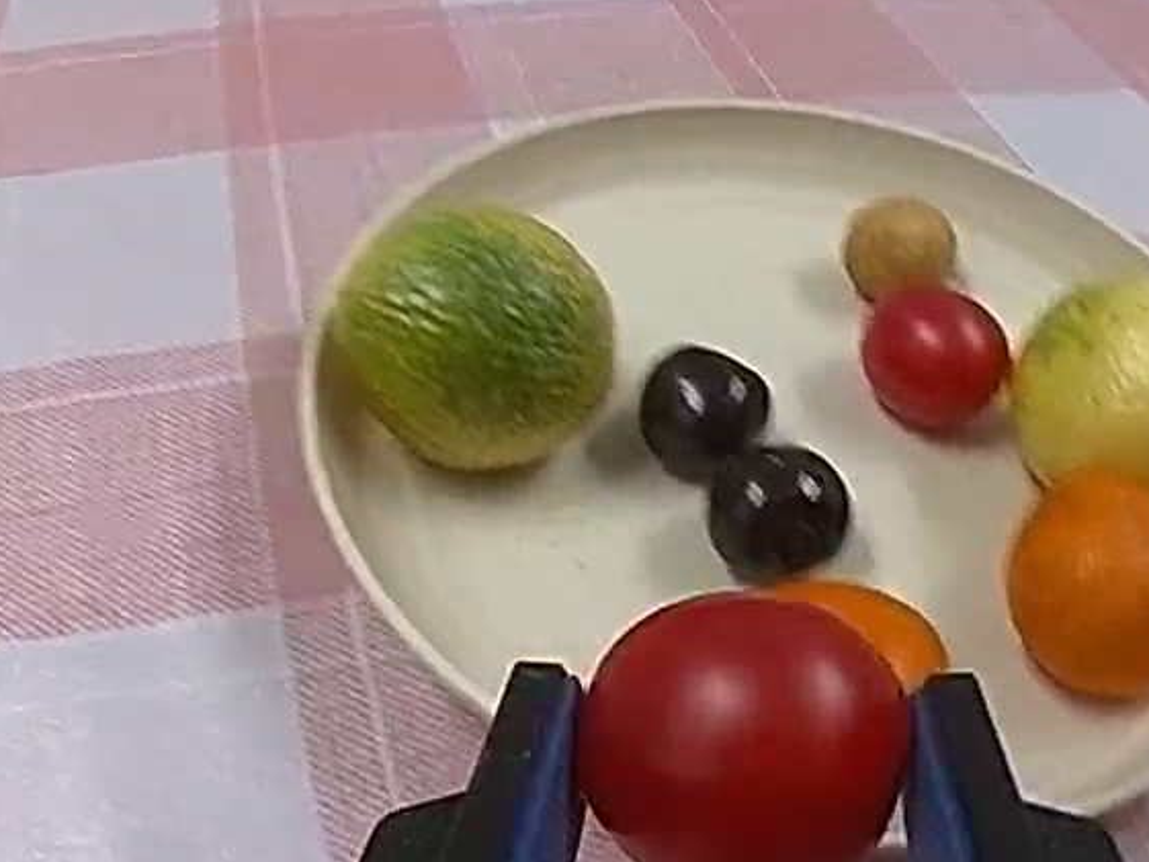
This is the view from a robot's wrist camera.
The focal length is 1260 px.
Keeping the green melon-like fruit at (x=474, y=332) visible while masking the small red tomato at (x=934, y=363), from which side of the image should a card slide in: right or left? right
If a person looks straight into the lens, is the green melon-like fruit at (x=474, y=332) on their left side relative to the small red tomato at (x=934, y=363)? no
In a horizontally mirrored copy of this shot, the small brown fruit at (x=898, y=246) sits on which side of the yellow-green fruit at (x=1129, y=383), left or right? right
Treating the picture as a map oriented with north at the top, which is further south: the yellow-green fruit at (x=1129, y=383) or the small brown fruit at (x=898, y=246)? the yellow-green fruit
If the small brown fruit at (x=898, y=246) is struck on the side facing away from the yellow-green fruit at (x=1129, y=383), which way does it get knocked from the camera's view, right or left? right
